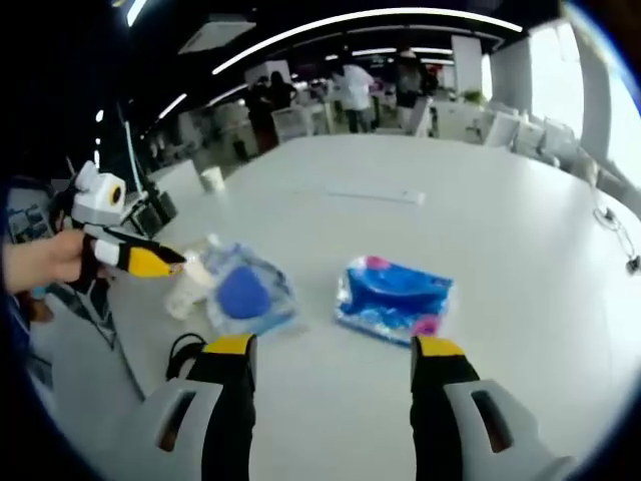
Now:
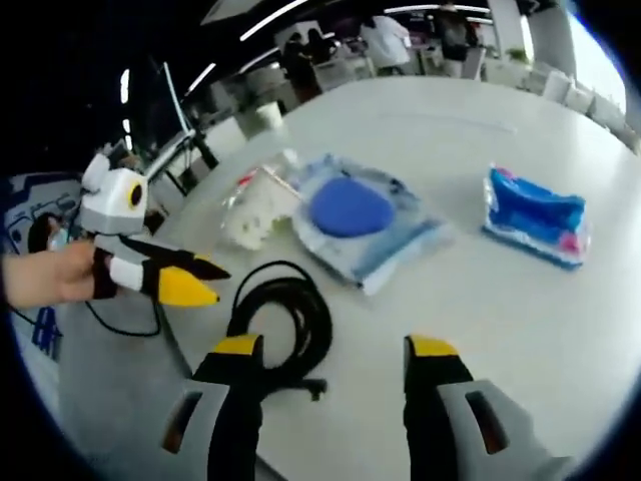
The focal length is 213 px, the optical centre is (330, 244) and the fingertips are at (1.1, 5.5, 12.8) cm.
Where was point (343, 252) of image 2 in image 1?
[231, 331]
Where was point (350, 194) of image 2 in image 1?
[246, 283]
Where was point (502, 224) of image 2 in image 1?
[353, 315]
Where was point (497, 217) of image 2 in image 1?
[350, 309]
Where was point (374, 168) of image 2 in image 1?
[267, 261]
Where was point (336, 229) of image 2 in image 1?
[230, 313]
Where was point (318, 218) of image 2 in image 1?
[223, 302]
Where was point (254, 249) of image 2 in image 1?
[182, 319]
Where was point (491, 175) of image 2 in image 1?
[348, 273]
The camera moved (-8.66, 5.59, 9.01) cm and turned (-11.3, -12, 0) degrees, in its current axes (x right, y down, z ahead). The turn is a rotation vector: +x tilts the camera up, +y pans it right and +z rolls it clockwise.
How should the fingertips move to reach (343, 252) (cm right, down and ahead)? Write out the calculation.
In image 1: (231, 331)
Lens distortion: too large to triangulate
Depth ≈ 19.1 cm
Right of the camera = (x - centre x) · depth / focal length = (343 - 330) · 19.1 / 213 = 1.2 cm
Down from the camera = (y - centre y) · depth / focal length = (252 - 244) · 19.1 / 213 = 0.7 cm
From the fingertips = (right, down, depth) - fingertips = (1.2, 0.7, 19.1) - (1.1, 5.5, 12.8) = (0.1, -4.8, 6.3) cm
Between the fingers? no
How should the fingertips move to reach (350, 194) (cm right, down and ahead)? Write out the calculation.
In image 1: (246, 283)
Lens distortion: too large to triangulate
Depth ≈ 24.1 cm
Right of the camera = (x - centre x) · depth / focal length = (350 - 330) · 24.1 / 213 = 2.3 cm
Down from the camera = (y - centre y) · depth / focal length = (194 - 244) · 24.1 / 213 = -5.7 cm
From the fingertips = (right, down, depth) - fingertips = (2.3, -5.7, 24.1) - (1.1, 5.5, 12.8) = (1.2, -11.2, 11.3) cm
Between the fingers? no
